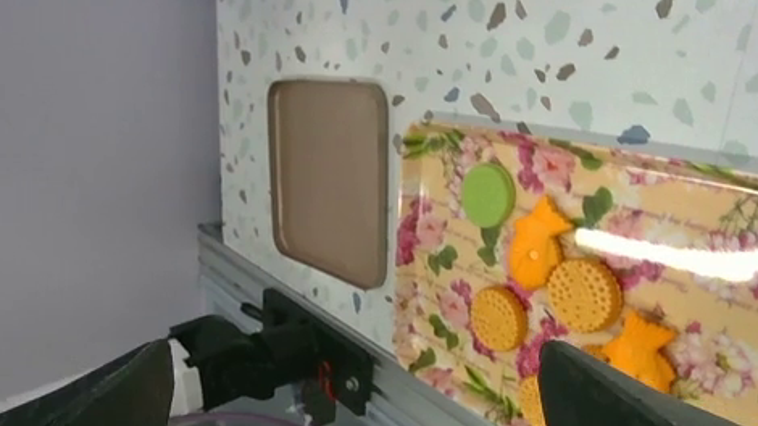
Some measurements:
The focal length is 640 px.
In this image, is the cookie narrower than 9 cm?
Yes.
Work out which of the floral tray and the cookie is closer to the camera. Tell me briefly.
Closer: the cookie
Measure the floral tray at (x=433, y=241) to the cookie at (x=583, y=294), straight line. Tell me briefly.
About 14.9 cm, straight-line.
